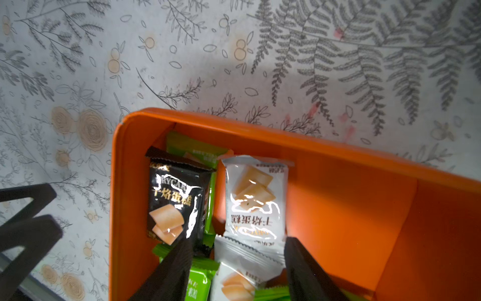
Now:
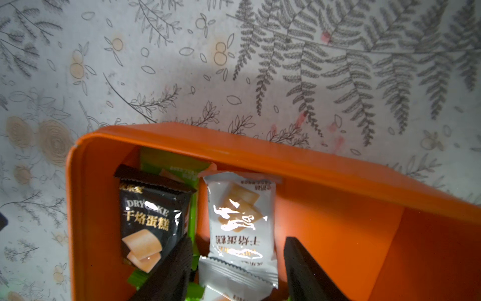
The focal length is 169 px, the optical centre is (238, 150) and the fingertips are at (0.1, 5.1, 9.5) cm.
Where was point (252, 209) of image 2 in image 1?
[266, 191]
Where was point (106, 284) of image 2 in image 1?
[134, 252]
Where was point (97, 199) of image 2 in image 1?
[132, 175]
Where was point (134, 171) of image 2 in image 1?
[162, 152]
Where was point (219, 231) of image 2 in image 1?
[235, 211]
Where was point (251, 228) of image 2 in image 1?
[264, 210]
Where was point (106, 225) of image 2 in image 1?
[137, 199]
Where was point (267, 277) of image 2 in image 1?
[278, 258]
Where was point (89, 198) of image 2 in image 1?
[126, 172]
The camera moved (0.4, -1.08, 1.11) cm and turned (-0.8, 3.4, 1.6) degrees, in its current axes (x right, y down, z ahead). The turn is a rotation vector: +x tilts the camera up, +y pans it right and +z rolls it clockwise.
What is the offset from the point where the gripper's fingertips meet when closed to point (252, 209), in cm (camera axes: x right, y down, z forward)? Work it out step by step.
Same point in image 1: (266, 191)
Lens distortion: small
With the camera's turn undone = (266, 191) rotated by (0.8, -3.4, -1.6) degrees = (257, 188)
Disparity in y = 188 − 209 = -21 px
Pixels from centre = 188 − 150 = 38 px
Depth = (focal length × move down − pixels from centre × move ahead) ÷ disparity = (169 × (-1.08) − 38 × 1.11) ÷ (-21) = (-182.52 − 42.18) ÷ (-21) = -224.7 ÷ (-21) = 10.7 cm
Right of the camera ≈ 0.9 cm
Down from the camera ≈ 3.5 cm
From the fingertips = (right, down, depth) − fingertips = (0.9, 3.5, 10.7) − (0.1, 5.1, 9.5) = (0.8, -1.6, 1.2) cm
Between the fingers? no
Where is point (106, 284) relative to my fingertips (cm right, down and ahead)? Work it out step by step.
Same point in image 1: (134, 252)
Lens distortion: small
With the camera's turn undone = (134, 252) rotated by (0.8, -3.4, -1.6) degrees = (124, 256)
Disparity in y = 256 − 284 = -28 px
Pixels from centre = 256 − 150 = 106 px
Depth = (focal length × move down − pixels from centre × move ahead) ÷ disparity = (169 × (-1.08) − 106 × 1.11) ÷ (-28) = (-182.52 − 117.66) ÷ (-28) = -300.18 ÷ (-28) = 10.7 cm
Right of the camera ≈ -8.3 cm
Down from the camera ≈ 7.9 cm
From the fingertips = (right, down, depth) − fingertips = (-8.3, 7.9, 10.7) − (0.1, 5.1, 9.5) = (-8.4, 2.8, 1.2) cm
Between the fingers? no
